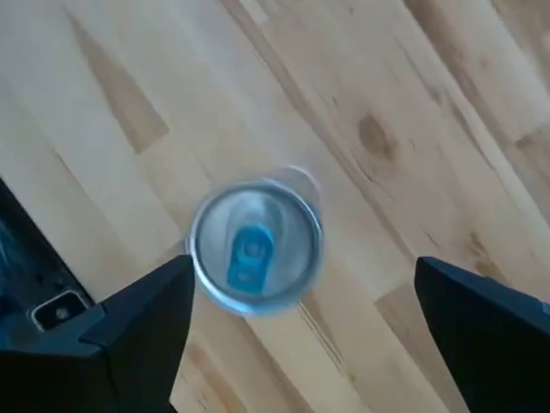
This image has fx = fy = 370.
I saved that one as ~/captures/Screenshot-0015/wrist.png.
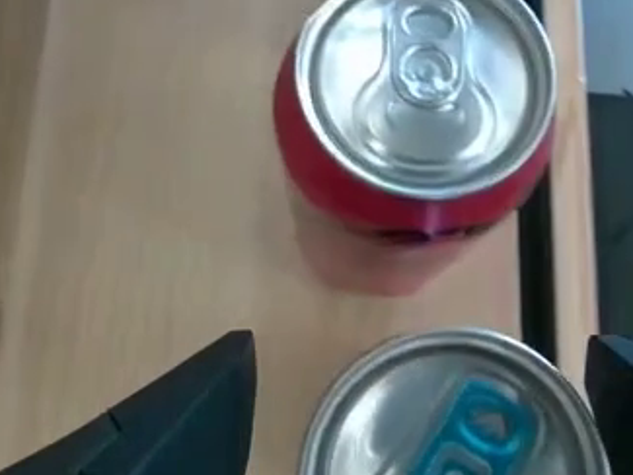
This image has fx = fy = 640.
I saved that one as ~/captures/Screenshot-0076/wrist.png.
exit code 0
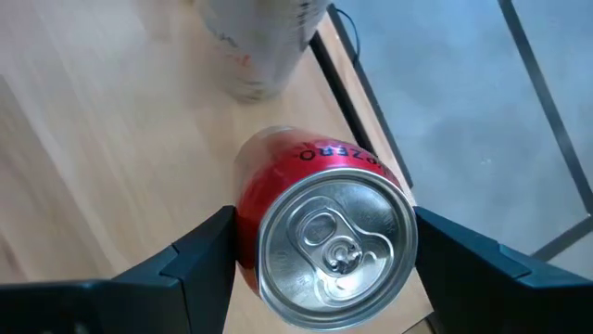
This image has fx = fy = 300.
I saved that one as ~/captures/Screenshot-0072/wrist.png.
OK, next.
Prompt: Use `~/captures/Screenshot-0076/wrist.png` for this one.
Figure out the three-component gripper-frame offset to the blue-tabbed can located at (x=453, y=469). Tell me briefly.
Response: Approximately 2 millimeters to the right, 15 millimeters down and 10 millimeters back.

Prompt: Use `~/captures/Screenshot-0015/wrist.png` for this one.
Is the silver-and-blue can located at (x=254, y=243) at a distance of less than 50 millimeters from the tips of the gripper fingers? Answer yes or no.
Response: yes

